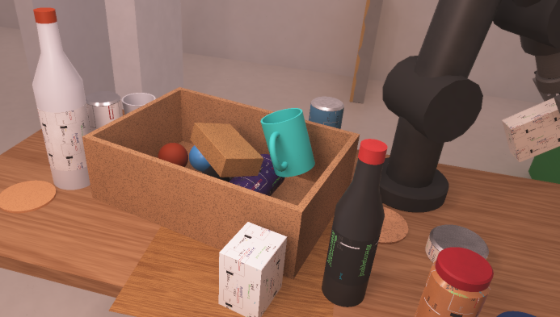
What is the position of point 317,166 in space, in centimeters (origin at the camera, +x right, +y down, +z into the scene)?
(7.0, 1.5, 83.8)

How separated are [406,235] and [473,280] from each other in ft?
0.86

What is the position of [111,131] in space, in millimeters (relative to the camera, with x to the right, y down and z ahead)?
(-284, -46, 747)

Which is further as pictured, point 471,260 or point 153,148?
point 153,148

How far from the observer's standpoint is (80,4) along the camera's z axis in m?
2.21

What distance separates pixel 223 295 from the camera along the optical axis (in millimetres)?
574

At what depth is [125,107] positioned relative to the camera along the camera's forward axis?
2.897 feet

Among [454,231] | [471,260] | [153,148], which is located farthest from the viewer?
[153,148]

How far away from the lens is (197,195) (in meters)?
0.65

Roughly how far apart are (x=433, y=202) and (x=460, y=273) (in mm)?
322

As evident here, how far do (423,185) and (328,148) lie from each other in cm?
18.0

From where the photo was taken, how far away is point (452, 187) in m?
0.89

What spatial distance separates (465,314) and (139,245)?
1.482 feet

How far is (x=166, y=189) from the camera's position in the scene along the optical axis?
2.200ft

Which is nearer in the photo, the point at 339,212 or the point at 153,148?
the point at 339,212

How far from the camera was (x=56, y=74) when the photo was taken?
684mm

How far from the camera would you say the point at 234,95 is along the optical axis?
2887mm

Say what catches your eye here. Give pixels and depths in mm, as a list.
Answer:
- box [251, 270]: 529 mm
- coaster [26, 197]: 742 mm
- bottle [61, 106]: 699 mm
